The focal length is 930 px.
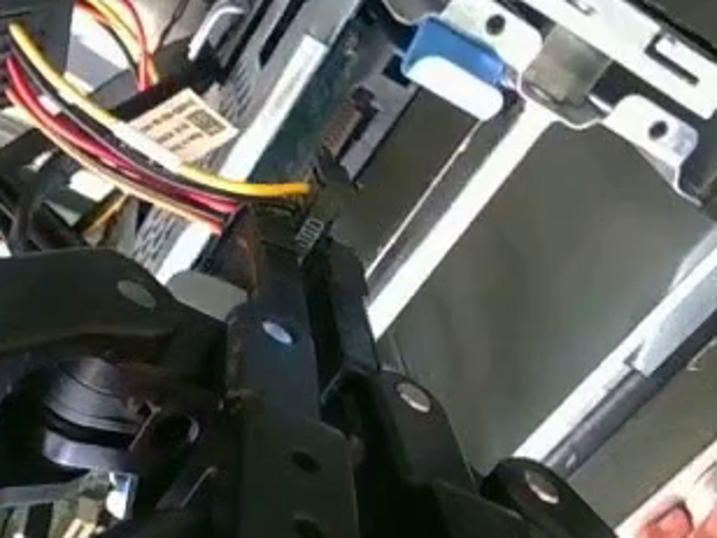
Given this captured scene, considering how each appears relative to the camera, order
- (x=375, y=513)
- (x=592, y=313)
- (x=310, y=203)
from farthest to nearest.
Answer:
(x=592, y=313) → (x=310, y=203) → (x=375, y=513)

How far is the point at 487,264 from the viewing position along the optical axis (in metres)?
0.281

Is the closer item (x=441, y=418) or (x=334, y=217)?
(x=441, y=418)

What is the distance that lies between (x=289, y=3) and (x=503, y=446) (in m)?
0.119

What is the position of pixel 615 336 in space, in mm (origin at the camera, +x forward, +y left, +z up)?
(194, -51, -14)

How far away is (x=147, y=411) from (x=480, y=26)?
0.278 feet

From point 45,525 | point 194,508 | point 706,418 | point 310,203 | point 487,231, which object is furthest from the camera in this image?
point 45,525

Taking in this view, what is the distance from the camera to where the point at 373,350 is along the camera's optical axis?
0.135 meters

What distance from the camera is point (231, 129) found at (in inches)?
6.70

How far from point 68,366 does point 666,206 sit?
14.5 cm

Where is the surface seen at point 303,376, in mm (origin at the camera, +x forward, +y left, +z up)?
(112, 7, -13)

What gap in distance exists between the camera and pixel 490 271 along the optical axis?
278mm

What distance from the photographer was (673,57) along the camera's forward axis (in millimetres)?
151

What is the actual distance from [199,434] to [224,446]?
17 millimetres

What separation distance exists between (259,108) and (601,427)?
90mm

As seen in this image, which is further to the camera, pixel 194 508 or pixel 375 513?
pixel 375 513

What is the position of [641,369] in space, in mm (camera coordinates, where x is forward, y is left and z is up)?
(183, -53, -19)

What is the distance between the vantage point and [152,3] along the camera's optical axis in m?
0.298

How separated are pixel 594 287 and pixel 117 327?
0.146m

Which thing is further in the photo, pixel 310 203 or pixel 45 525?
pixel 45 525

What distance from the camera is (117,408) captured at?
0.344ft

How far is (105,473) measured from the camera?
10.9 cm

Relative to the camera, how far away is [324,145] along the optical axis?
0.551 feet
